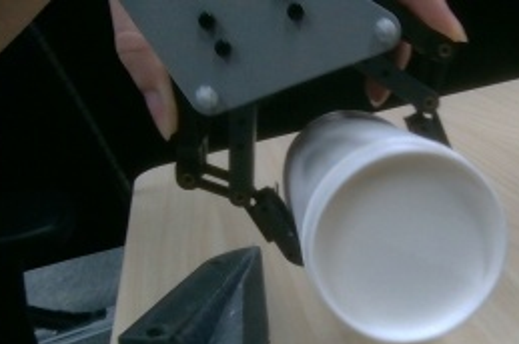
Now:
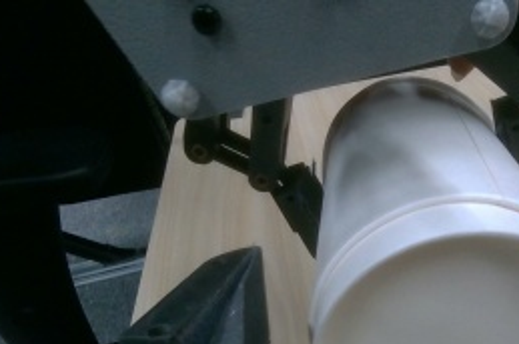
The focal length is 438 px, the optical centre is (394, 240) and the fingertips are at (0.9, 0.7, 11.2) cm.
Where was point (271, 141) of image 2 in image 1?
[244, 164]
